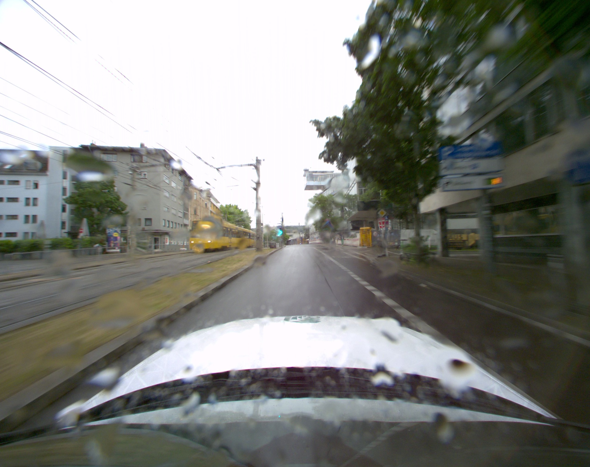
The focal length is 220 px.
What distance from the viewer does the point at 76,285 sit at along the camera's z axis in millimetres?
7188

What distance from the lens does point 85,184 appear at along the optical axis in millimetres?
30529

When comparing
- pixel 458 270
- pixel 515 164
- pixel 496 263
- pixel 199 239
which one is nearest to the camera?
pixel 458 270

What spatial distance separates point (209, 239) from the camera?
74.9 ft

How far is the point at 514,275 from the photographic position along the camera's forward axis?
683cm

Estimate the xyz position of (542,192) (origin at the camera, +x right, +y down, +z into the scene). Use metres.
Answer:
(10.88, -1.73, 9.87)

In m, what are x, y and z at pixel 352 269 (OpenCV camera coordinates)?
(2.38, 1.66, 9.95)

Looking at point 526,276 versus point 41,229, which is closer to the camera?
point 526,276

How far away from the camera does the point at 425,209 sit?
1494cm

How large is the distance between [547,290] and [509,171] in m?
5.59

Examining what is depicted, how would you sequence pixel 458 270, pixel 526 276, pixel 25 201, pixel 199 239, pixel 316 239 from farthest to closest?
1. pixel 316 239
2. pixel 25 201
3. pixel 199 239
4. pixel 458 270
5. pixel 526 276

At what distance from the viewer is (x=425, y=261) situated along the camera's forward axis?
10784 mm

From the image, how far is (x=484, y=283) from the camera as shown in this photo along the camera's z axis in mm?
6175

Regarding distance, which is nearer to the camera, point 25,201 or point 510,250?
point 510,250

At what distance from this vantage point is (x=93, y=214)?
101 ft

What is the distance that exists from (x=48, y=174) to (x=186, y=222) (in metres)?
22.5

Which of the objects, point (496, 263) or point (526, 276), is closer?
point (526, 276)

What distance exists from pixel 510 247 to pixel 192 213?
59.1 metres

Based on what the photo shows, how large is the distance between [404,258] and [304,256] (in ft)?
23.6

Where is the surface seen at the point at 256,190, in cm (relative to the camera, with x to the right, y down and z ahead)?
(-350, -337, 1803)

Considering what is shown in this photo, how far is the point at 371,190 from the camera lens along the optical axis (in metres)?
25.6

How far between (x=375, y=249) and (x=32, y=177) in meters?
52.5

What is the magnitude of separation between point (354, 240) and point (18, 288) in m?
26.9
